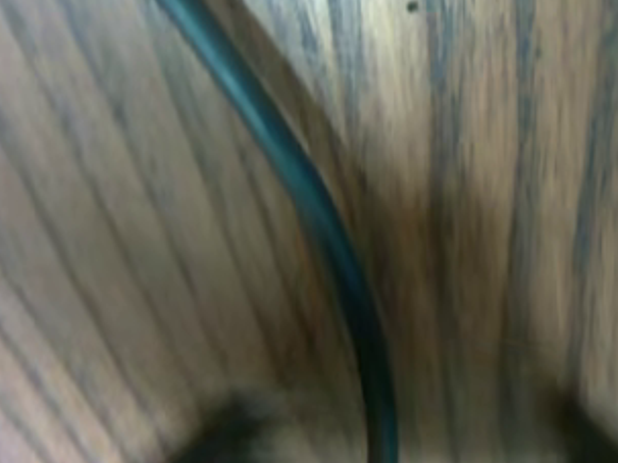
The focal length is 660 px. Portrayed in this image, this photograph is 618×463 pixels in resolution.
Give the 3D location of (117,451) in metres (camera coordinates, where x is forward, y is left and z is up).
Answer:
(0.128, 0.033, -0.039)

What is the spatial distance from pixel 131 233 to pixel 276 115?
0.031 meters

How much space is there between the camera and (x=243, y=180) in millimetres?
87

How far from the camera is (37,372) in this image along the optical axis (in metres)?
0.121

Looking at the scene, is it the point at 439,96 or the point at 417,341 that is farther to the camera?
the point at 417,341

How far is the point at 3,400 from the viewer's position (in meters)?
0.128

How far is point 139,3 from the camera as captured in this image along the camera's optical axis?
7.8 centimetres

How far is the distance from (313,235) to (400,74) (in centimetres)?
2.5

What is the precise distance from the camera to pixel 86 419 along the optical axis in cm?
12.5

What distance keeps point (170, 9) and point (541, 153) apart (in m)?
0.045

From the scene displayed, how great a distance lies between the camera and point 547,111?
0.230 feet

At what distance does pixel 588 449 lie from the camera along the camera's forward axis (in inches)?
3.39

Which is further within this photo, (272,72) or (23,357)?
(23,357)

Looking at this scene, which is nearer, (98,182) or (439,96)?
(439,96)

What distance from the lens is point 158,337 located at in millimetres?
108

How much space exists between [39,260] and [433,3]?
0.231ft

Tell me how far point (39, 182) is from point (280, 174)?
36 millimetres

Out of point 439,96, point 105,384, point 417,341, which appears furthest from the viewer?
point 105,384

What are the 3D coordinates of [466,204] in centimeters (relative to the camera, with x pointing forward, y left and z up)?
(8.0, -1.9, 0.3)

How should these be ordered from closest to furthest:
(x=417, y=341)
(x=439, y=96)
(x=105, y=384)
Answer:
(x=439, y=96) < (x=417, y=341) < (x=105, y=384)

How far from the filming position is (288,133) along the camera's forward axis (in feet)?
0.263

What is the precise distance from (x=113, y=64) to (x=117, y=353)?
50 mm

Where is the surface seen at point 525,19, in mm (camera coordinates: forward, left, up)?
(66, -23, 22)
